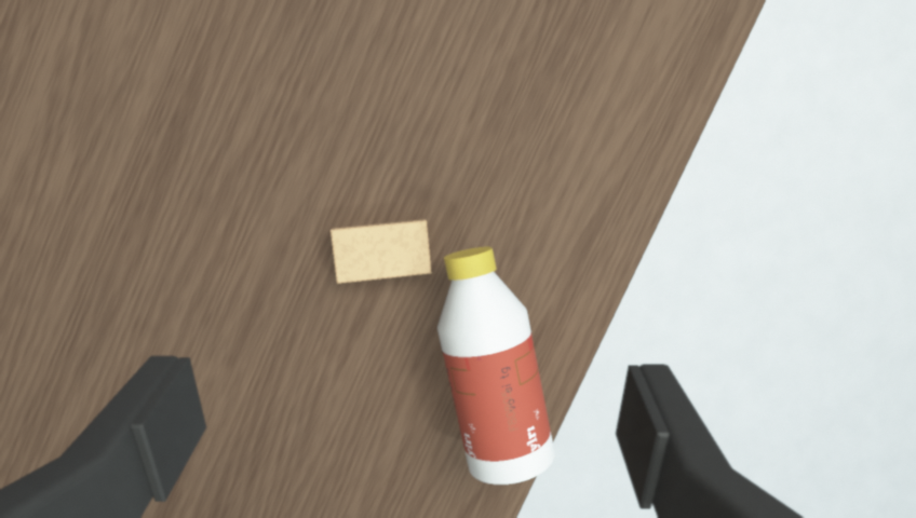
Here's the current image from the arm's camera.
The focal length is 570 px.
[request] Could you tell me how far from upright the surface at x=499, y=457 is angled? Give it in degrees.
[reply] 70°.
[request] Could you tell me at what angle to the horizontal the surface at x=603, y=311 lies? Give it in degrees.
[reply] 0°.
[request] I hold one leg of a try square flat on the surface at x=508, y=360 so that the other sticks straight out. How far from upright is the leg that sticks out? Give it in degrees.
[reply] 15°.
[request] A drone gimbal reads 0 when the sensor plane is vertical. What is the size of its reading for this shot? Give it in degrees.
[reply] 79°.
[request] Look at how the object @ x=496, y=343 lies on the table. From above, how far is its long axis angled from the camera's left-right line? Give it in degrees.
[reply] 78°.
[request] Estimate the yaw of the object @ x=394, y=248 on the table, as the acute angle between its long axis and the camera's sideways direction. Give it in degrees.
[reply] 5°.
